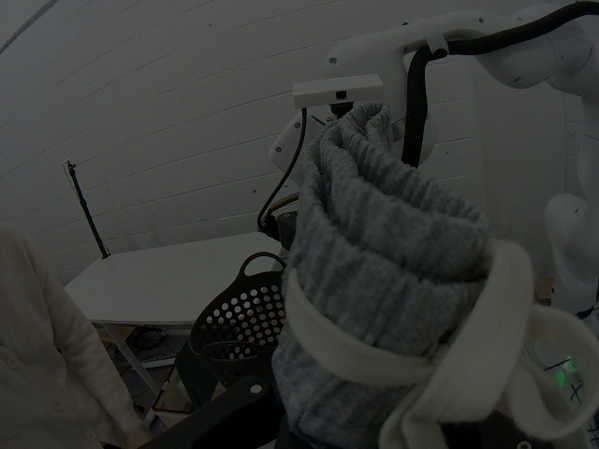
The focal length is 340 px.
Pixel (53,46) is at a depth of 148 cm.
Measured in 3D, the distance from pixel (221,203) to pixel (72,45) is 136 cm.
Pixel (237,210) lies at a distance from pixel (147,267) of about 61 cm.
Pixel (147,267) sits 136 cm from the camera.
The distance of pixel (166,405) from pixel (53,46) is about 227 cm.
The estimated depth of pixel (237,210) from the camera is 181 cm.
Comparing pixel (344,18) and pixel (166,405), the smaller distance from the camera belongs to pixel (344,18).
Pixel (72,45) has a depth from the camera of 148 cm.
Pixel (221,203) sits 180 cm from the camera.
